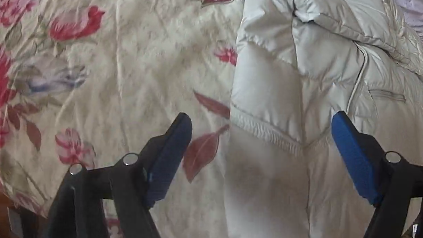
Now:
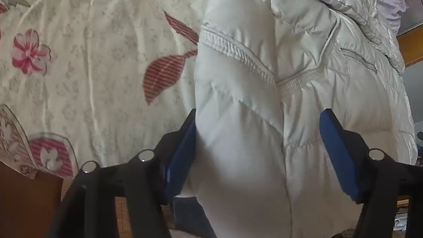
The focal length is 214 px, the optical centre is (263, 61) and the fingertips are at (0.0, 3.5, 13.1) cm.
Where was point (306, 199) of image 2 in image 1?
out of view
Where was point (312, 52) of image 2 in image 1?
[339, 104]
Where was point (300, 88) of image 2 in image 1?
[327, 144]
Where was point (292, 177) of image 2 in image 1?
[315, 229]
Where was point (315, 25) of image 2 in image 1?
[342, 73]
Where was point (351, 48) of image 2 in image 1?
[380, 86]
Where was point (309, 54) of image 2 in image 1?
[336, 108]
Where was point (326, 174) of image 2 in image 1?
[347, 221]
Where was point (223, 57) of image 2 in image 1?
[254, 138]
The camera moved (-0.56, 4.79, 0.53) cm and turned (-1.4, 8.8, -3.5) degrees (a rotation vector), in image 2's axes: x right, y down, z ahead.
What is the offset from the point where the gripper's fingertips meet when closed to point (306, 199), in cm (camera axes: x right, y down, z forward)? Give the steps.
Match in image 1: out of view, so can't triangulate
Depth ≈ 11.3 cm
Right of the camera ≈ 2.8 cm
Down from the camera ≈ 8.8 cm
Offset = (right, down, depth) − fingertips = (2.8, 8.8, 11.3) − (0.0, 3.5, 13.1) = (2.8, 5.3, -1.8) cm
Is that point where the fingertips would close? no
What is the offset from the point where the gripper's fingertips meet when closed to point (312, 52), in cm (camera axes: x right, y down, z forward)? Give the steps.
Match in image 1: (339, 104)
Lens distortion: too large to triangulate
Depth ≈ 19.0 cm
Right of the camera = (x − centre x) × depth ÷ focal length = (312 − 263) × 19.0 ÷ 214 = 4.4 cm
Down from the camera = (y − centre y) × depth ÷ focal length = (52 − 61) × 19.0 ÷ 214 = -0.8 cm
Offset = (right, down, depth) − fingertips = (4.4, -0.8, 19.0) − (0.0, 3.5, 13.1) = (4.4, -4.3, 5.9) cm
Is that point where the fingertips would close? no
